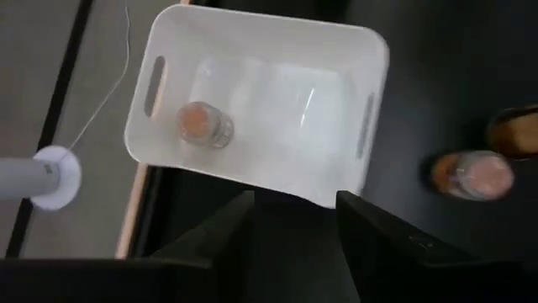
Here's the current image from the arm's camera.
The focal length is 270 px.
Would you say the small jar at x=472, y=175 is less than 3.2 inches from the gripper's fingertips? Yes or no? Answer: no
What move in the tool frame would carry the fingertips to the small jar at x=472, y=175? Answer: right 5.7 inches / down 1.2 inches / forward 3.7 inches
